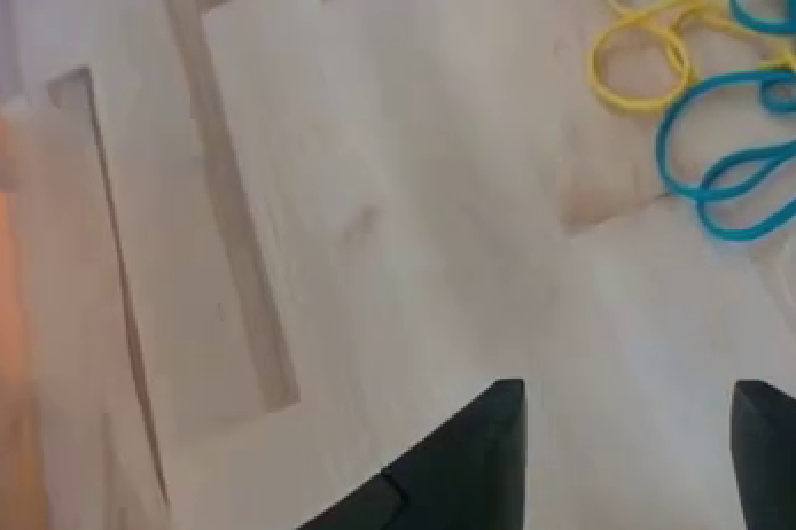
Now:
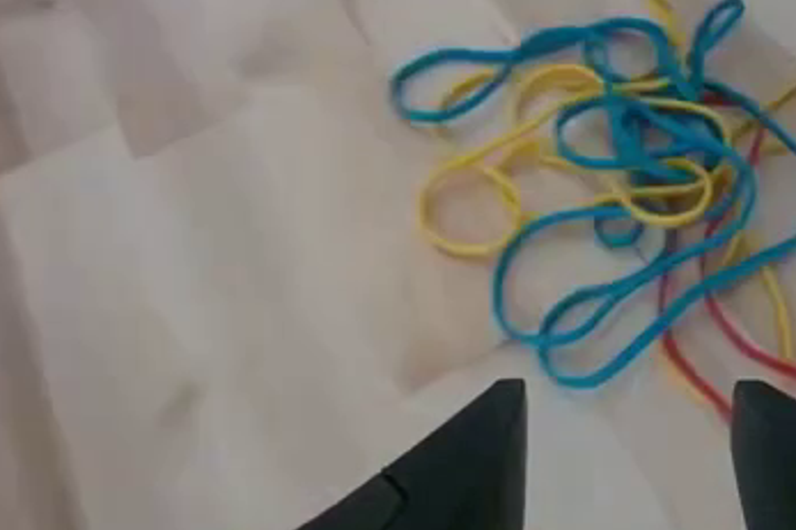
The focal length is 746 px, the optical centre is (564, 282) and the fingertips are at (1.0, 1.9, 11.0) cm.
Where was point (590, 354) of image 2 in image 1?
[747, 211]
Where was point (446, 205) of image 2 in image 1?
[615, 60]
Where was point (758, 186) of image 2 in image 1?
out of view
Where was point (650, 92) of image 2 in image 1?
out of view
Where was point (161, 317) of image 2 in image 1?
[346, 146]
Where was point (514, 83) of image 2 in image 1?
out of view
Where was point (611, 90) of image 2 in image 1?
out of view
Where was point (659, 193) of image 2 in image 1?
out of view
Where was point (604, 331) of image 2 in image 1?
[763, 191]
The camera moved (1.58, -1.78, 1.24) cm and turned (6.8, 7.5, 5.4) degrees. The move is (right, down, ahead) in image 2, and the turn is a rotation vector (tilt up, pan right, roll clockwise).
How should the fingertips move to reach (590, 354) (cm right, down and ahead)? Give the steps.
Same point in image 1: (747, 211)
Lens distortion: small
Without the rotation = (747, 211) rotated by (-6.8, -7.5, -5.4) degrees = (642, 288)
Parallax in y = 288 - 354 = -66 px
Pixels from centre = 288 - 282 = 6 px
Depth = (focal length * move down - pixels from centre * move ahead) / parallax = (746 * (-1.78) - 6 * 1.24) / (-66) = (-1327.88 - 7.44) / (-66) = -1335.32 / (-66) = 20.2 cm
Right of the camera = (x - centre x) * depth / focal length = (590 - 564) * 20.2 / 746 = 0.7 cm
Down from the camera = (y - centre y) * depth / focal length = (354 - 282) * 20.2 / 746 = 1.9 cm
From the fingertips = (right, down, depth) - fingertips = (0.7, 1.9, 20.2) - (1.0, 1.9, 11.0) = (-0.3, 0.0, 9.2) cm
Between the fingers? no
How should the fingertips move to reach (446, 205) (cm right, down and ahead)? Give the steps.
Same point in image 1: (615, 60)
Lens distortion: small
Without the rotation = (615, 60) rotated by (-6.8, -7.5, -5.4) degrees = (501, 154)
Parallax in x = 501 - 446 = 55 px
Pixels from centre = 501 - 564 = -63 px
Depth = (focal length * move right - pixels from centre * move ahead) / parallax = (746 * 1.58 - (-63) * 1.24) / 55 = (1178.68 - (-78.12)) / 55 = 1256.8 / 55 = 22.9 cm
Right of the camera = (x - centre x) * depth / focal length = (446 - 564) * 22.9 / 746 = -3.6 cm
Down from the camera = (y - centre y) * depth / focal length = (205 - 282) * 22.9 / 746 = -2.4 cm
From the fingertips = (right, down, depth) - fingertips = (-3.6, -2.4, 22.9) - (1.0, 1.9, 11.0) = (-4.6, -4.3, 11.9) cm
Between the fingers? no
